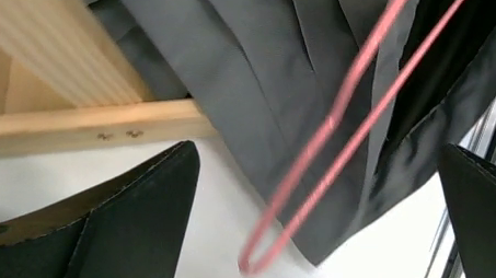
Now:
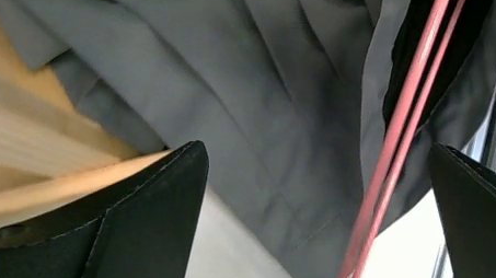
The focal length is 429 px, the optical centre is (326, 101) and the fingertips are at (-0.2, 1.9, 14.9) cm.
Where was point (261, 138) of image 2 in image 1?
[279, 101]
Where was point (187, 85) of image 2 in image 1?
[218, 41]
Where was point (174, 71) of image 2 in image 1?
[208, 26]
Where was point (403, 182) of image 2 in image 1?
[414, 159]
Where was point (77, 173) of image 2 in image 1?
[99, 106]
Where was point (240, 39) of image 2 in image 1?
[273, 7]
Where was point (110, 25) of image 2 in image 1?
out of view
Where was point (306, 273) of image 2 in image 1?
[305, 235]
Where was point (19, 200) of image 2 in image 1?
[39, 124]
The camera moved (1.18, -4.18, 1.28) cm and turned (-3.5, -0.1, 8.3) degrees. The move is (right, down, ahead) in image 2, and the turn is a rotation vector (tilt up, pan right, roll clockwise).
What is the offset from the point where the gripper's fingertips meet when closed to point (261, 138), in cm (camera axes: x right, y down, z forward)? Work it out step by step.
Match in image 1: (279, 101)
Lens distortion: small
Corrected for the turn = (279, 101) rotated by (3.5, 0.1, -8.3) degrees = (278, 82)
Shift in y = 82 − 138 = -56 px
Pixels from centre = 82 − 101 = -19 px
Depth = (focal length × move down − pixels from centre × move ahead) ÷ shift = (429 × (-4.18) − (-19) × 1.28) ÷ (-56) = (-1793.22 − (-24.32)) ÷ (-56) = -1768.9 ÷ (-56) = 31.6 cm
Right of the camera = (x − centre x) × depth ÷ focal length = (261 − 326) × 31.6 ÷ 429 = -4.8 cm
Down from the camera = (y − centre y) × depth ÷ focal length = (138 − 101) × 31.6 ÷ 429 = 2.7 cm
From the fingertips = (right, down, depth) − fingertips = (-4.8, 2.7, 31.6) − (-0.2, 1.9, 14.9) = (-4.6, 0.8, 16.7) cm
Between the fingers? no
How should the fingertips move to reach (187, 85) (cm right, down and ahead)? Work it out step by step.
Match in image 1: (218, 41)
Lens distortion: small
Corrected for the turn = (218, 41) rotated by (3.5, 0.1, -8.3) degrees = (208, 31)
Shift in y = 31 − 85 = -54 px
Pixels from centre = 31 − 101 = -70 px
Depth = (focal length × move down − pixels from centre × move ahead) ÷ shift = (429 × (-4.18) − (-70) × 1.28) ÷ (-54) = (-1793.22 − (-89.6)) ÷ (-54) = -1703.62 ÷ (-54) = 31.5 cm
Right of the camera = (x − centre x) × depth ÷ focal length = (187 − 326) × 31.5 ÷ 429 = -10.2 cm
Down from the camera = (y − centre y) × depth ÷ focal length = (85 − 101) × 31.5 ÷ 429 = -1.2 cm
From the fingertips = (right, down, depth) − fingertips = (-10.2, -1.2, 31.5) − (-0.2, 1.9, 14.9) = (-10.0, -3.1, 16.6) cm
Between the fingers? no
